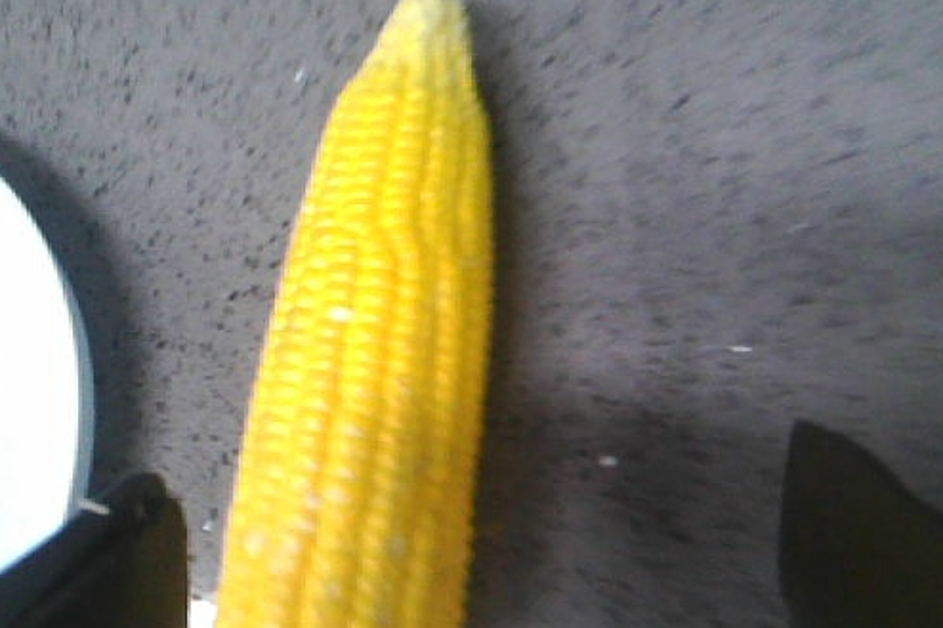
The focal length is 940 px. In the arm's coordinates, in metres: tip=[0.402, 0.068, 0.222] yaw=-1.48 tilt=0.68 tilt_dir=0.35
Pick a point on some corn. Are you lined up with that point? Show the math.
Corn: at (338, 623)
Spot straight below the gripper: (584, 546)
Offset right in the picture ~ -0.040 m
Offset up in the picture ~ -0.013 m
Picture right, in the arm's axes = (cos(yaw), sin(yaw)) = (cos(-1.48), sin(-1.48)) = (0.091, -0.996)
Picture up, in the arm's axes = (-sin(yaw), cos(yaw)) = (0.996, 0.091)
Move = offset right * picture right + offset up * picture up = -0.040 * (0.091, -0.996) + (-0.013) * (0.996, 0.091) = (-0.017, 0.039) m
Target = tip + move = (0.402, 0.068) + (-0.017, 0.039) = (0.385, 0.107) m
Length of the move = sqrt((-0.017)**2 + 0.039**2) = 0.043 m
Lined up (within 0.02 m)? 0.043 >= 0.02, so no
